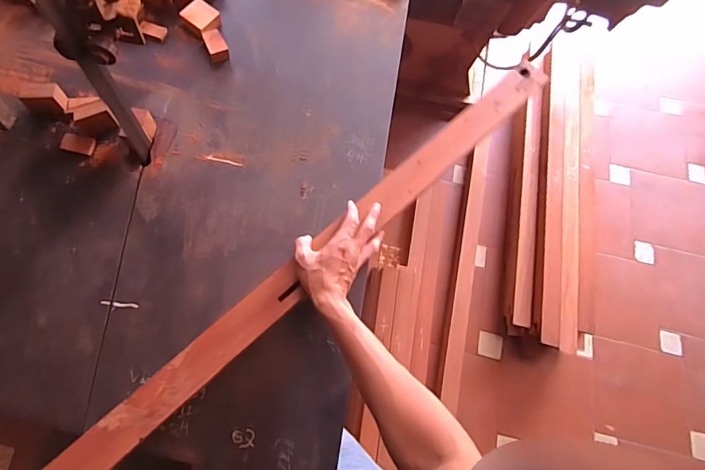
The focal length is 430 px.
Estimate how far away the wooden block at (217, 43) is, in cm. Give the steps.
Edges: (208, 29), (223, 62)
Real size ≈ 7.0 cm
Size in the image = √((223 - 208)² + (62 - 29)²) = 36 px
Distance = focal length × real size / size in the image = 430 × 7.0 / 36 = 83.6 cm
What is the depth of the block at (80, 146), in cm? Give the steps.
Edges: (60, 139), (95, 149)
Real size ≈ 6.3 cm
Size in the image = √((95 - 60)² + (149 - 139)²) = 36 px
Distance = focal length × real size / size in the image = 430 × 6.3 / 36 = 75.2 cm
